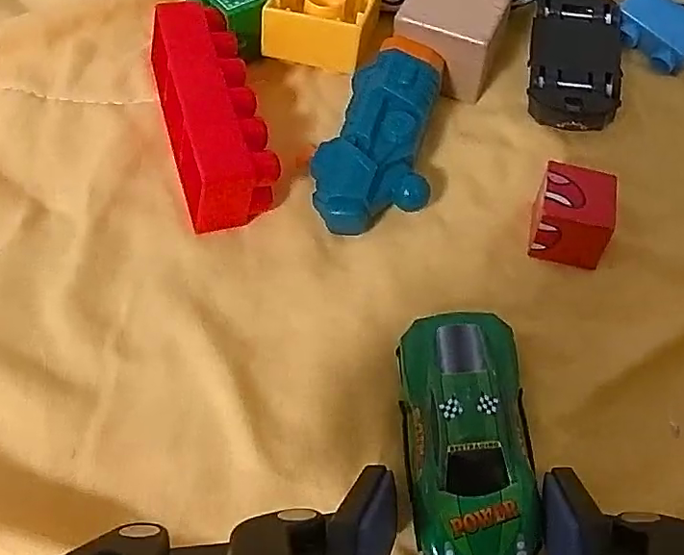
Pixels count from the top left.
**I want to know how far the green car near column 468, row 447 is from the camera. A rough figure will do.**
0.14m from the camera.

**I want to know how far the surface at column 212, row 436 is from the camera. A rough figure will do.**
0.17m from the camera.

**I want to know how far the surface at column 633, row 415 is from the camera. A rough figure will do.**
0.17m from the camera.

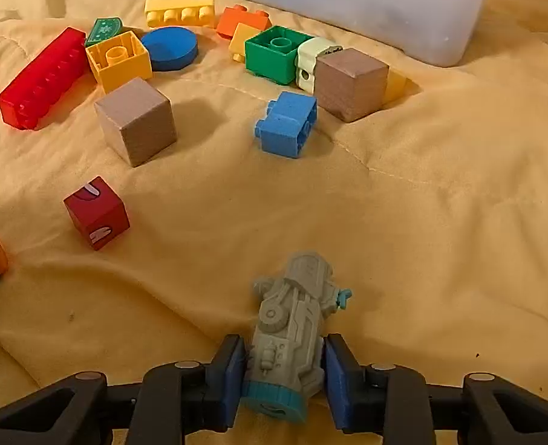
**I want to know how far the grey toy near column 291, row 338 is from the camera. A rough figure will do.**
0.13m from the camera.

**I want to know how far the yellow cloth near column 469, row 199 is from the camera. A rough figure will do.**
0.20m from the camera.

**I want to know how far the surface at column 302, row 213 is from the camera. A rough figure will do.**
0.20m from the camera.

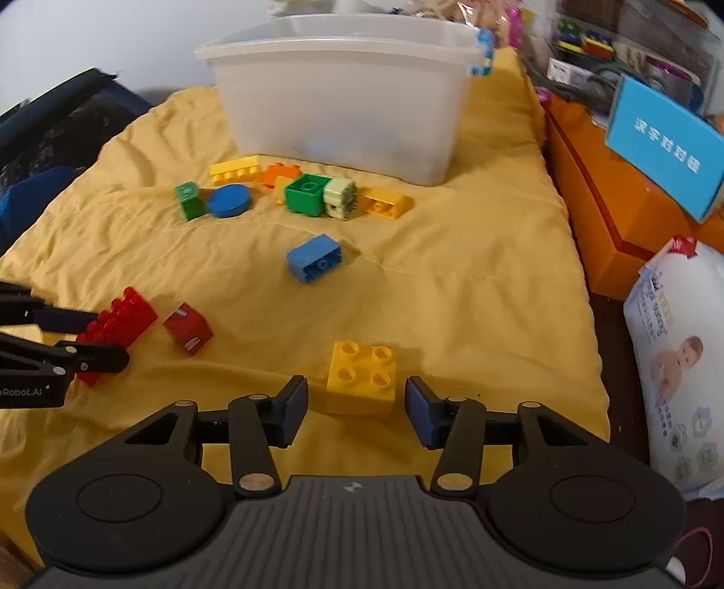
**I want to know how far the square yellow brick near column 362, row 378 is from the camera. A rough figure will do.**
0.14m from the camera.

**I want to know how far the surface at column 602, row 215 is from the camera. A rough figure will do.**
0.21m from the camera.

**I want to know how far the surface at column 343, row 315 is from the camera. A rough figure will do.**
0.20m from the camera.

